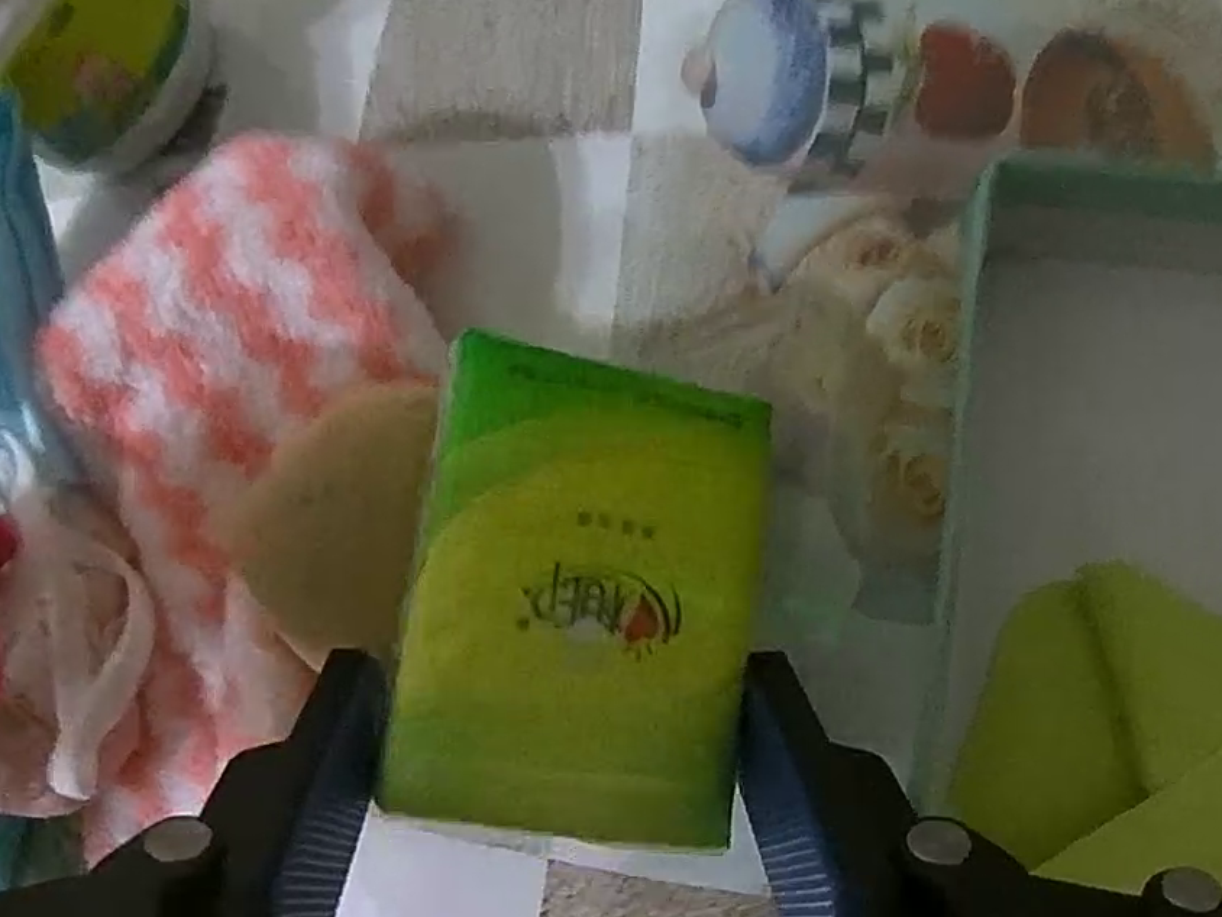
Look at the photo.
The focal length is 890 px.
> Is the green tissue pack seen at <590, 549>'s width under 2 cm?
Nope
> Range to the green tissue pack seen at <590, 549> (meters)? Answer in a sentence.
From the viewpoint of this photo, the green tissue pack seen at <590, 549> is 0.110 m away.
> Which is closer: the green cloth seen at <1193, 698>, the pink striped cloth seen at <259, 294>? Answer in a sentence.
Weighing the green cloth seen at <1193, 698> against the pink striped cloth seen at <259, 294> for camera distance, the nearer is the green cloth.
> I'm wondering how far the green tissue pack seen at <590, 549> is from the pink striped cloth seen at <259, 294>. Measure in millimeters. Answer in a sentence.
The pink striped cloth seen at <259, 294> and the green tissue pack seen at <590, 549> are 76 mm apart.
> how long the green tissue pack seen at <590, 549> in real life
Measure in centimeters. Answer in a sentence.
The physical length of the green tissue pack seen at <590, 549> comes to roughly 6.1 cm.
